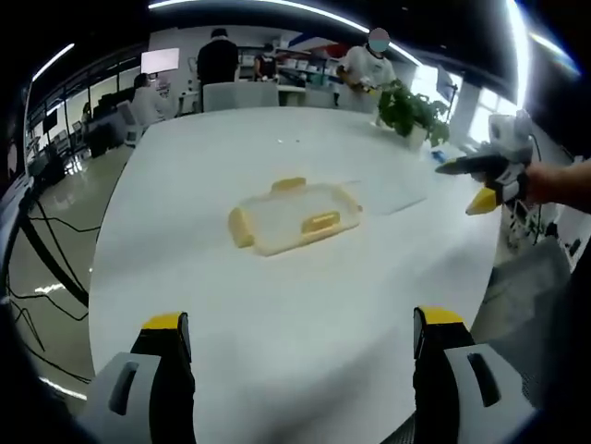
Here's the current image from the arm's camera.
the white table at (x=277, y=305) vs the potted green plant at (x=406, y=111) nearer: the white table
the spot at (x=162, y=318) depth from viewpoint: 0.08 m
3D distance between the potted green plant at (x=406, y=111) and the spot at (x=373, y=296): 0.78 m
depth reading for the spot at (x=421, y=226): 0.32 m
the spot at (x=400, y=263) z distance from camera: 0.25 m
measured depth of the spot at (x=397, y=316): 0.19 m
the spot at (x=358, y=78) camera range: 1.21 m
